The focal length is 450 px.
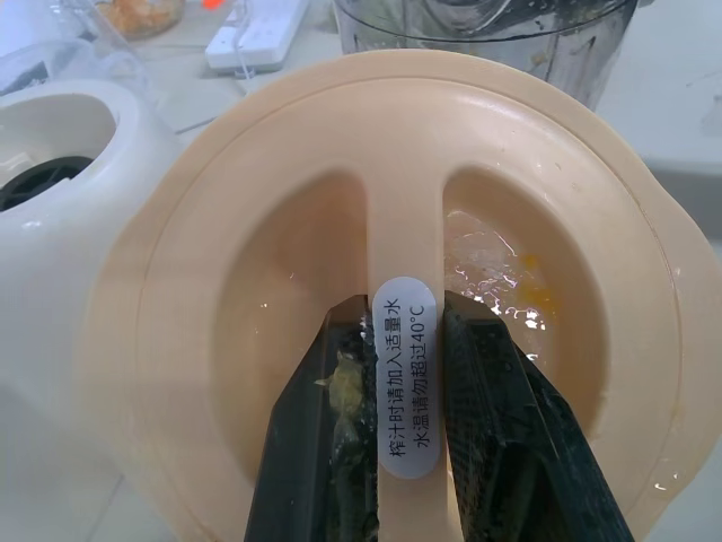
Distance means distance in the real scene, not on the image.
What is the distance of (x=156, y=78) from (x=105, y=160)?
1.398 feet

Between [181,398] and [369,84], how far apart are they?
8.2 cm

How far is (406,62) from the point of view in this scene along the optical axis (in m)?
0.106

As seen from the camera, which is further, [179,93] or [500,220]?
[179,93]

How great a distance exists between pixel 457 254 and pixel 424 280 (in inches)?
0.92

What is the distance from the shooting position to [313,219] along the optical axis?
107mm

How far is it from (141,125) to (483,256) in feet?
0.453

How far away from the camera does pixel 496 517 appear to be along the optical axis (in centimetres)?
6.5

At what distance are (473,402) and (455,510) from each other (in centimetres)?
3.5

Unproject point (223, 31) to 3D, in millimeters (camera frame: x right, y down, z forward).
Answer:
(-156, -279, 508)

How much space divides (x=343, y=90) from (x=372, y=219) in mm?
34

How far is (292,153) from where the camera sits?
0.332ft

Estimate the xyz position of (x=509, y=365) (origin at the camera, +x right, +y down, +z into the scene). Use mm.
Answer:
(24, 15, 70)

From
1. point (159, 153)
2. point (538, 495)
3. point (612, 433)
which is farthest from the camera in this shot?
point (159, 153)

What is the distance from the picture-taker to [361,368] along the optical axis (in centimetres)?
7.2

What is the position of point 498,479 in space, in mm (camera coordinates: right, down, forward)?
(20, 29, 62)

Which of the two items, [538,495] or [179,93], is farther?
[179,93]

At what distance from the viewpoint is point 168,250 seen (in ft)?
0.323

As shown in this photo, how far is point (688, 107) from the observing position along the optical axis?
358 mm

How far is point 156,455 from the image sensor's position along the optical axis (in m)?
0.092

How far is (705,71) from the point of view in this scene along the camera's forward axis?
386mm

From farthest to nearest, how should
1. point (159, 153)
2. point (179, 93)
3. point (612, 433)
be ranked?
point (179, 93)
point (159, 153)
point (612, 433)

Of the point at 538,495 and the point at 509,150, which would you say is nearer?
the point at 538,495
